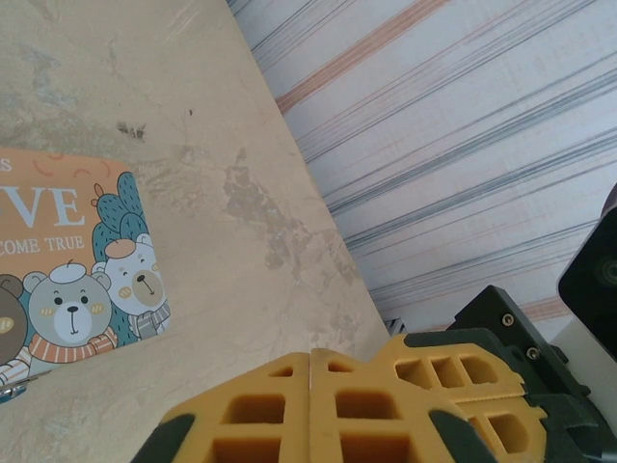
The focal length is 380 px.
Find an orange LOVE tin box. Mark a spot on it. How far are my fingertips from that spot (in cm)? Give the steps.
Where the fingertips would meet: pixel (307, 366), depth ≈ 9.4 cm
Orange LOVE tin box: pixel (82, 291), depth ≈ 22.0 cm
Forward = object depth − fingertip depth = 22.0 − 9.4 = 12.6 cm
Right of the fingertips ≈ -13.2 cm
Down from the fingertips ≈ 0.3 cm
Straight-line distance = √(forward² + right² + down²) = √(12.6² + (-13.2)² + 0.3²) = 18.3 cm
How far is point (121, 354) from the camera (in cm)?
29.7
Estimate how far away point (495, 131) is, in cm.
58.4
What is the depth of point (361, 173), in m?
0.695
